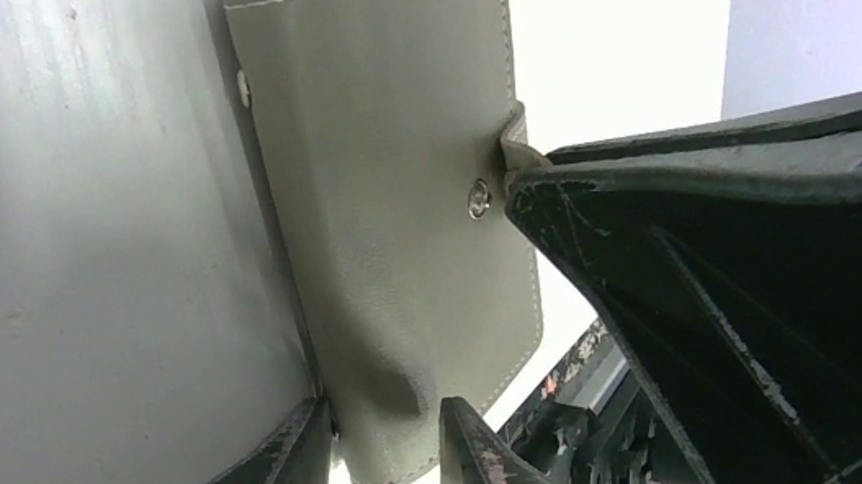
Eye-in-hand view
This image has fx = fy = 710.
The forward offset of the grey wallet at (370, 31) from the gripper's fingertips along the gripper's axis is 3.6 centimetres.
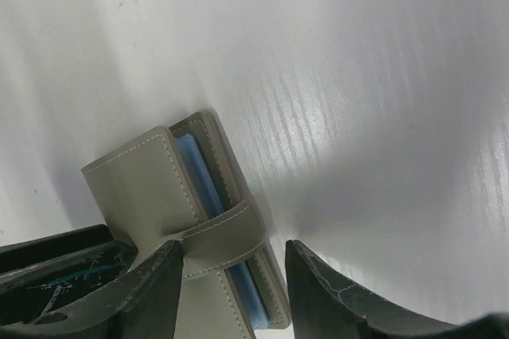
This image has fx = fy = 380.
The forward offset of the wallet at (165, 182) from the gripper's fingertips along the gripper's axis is 2.7 centimetres.
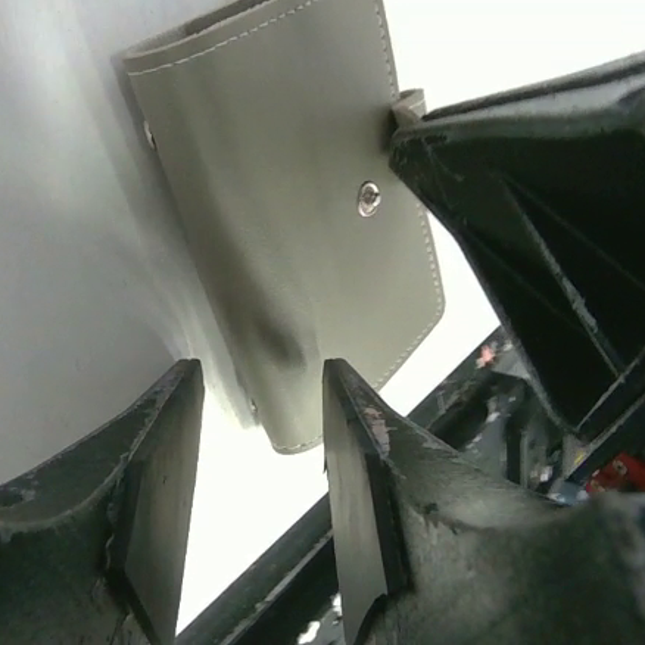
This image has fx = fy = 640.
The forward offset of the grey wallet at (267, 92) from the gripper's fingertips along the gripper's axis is 3.3 centimetres.
